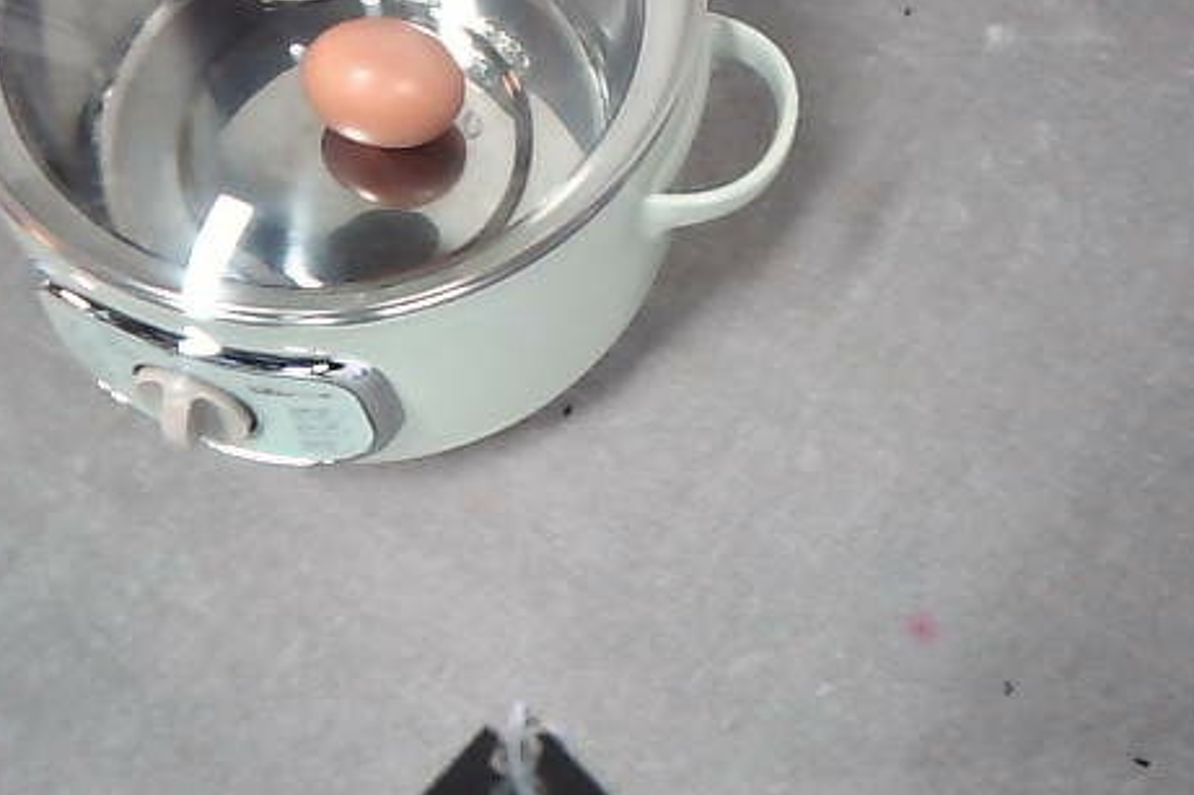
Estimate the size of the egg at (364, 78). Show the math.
True size ≈ 5.1 cm
Opposite edges: (304, 66), (462, 98)
Apparent size = √((462 - 304)² + (98 - 66)²) = 161 px
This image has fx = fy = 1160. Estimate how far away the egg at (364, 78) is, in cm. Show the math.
Distance = focal length · true size / apparent size = 1160 · 5.1 / 161 = 36.7 cm
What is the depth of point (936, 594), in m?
0.442
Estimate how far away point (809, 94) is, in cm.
49.9
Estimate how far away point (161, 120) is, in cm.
44.3
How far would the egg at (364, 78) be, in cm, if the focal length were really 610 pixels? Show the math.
Distance = focal length · true size / apparent size = 610 · 5.1 / 161 = 19.3 cm
